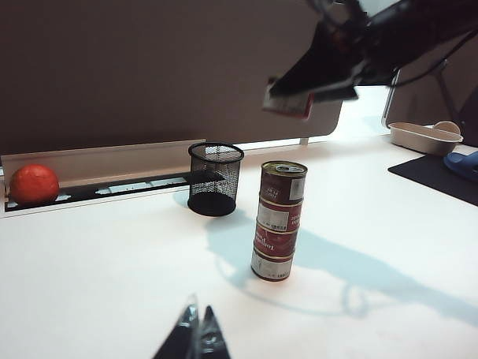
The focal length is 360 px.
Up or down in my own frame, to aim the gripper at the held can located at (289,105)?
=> Down.
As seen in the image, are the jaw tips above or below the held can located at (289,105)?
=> Below.
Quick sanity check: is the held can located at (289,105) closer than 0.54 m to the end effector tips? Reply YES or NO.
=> YES.
